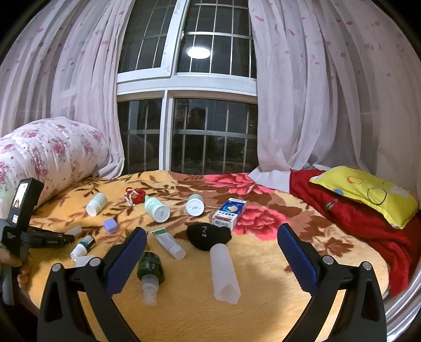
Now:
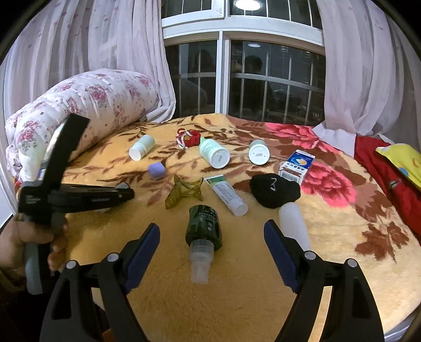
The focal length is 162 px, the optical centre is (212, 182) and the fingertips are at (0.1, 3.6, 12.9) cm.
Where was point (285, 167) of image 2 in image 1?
[217, 216]
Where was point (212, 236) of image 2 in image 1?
[157, 272]
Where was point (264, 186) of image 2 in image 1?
[197, 234]
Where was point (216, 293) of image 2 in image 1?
[163, 312]
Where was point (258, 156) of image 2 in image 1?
[194, 208]
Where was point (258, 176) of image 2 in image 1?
[192, 226]
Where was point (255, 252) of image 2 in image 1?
[191, 283]
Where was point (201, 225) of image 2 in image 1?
[147, 265]
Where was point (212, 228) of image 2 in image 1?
[155, 267]
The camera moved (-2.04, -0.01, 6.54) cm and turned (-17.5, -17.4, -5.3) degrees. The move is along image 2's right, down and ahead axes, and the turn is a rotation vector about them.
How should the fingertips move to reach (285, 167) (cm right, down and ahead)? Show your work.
Match in image 1: (217, 216)
Lens distortion: too large to triangulate
Depth by eye: about 29.1 cm
Right of the camera: about 14.1 cm
Down from the camera: about -2.9 cm
Offset = (right, down, depth) - fingertips = (14.1, -2.9, 29.1) - (0.1, 3.6, 12.9) = (14.0, -6.5, 16.2) cm
If I closed now, would that point be between the fingertips? no
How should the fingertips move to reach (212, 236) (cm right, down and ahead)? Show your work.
Match in image 1: (157, 272)
Lens distortion: too large to triangulate
Depth by eye: about 14.4 cm
Right of the camera = (x - centre x) * depth / focal length = (212 - 212) * 14.4 / 162 = 0.0 cm
Down from the camera = (y - centre y) * depth / focal length = (236 - 182) * 14.4 / 162 = 4.8 cm
Offset = (right, down, depth) - fingertips = (0.0, 4.8, 14.4) - (0.1, 3.6, 12.9) = (-0.1, 1.2, 1.5) cm
If I closed now, would that point be between the fingertips? maybe
